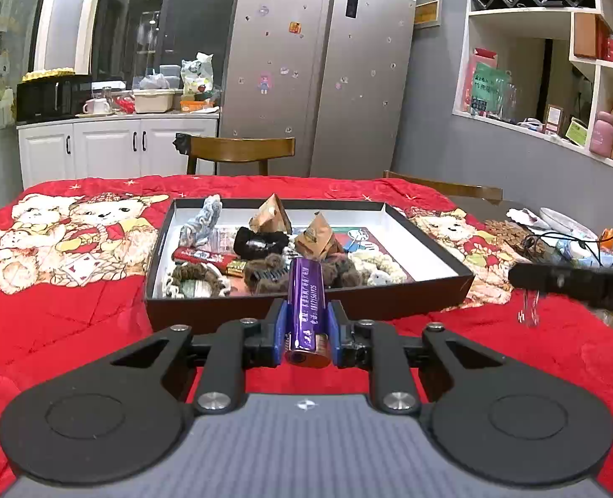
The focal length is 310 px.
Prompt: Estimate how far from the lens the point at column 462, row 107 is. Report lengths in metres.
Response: 1.204

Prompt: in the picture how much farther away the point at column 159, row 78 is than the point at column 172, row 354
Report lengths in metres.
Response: 1.418

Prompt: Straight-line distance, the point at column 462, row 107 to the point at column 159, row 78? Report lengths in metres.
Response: 1.639

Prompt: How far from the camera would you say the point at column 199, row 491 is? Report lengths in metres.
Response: 0.037

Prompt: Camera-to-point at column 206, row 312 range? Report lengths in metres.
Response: 0.231

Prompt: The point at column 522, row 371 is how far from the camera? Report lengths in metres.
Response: 0.062

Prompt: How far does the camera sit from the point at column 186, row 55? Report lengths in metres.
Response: 1.748

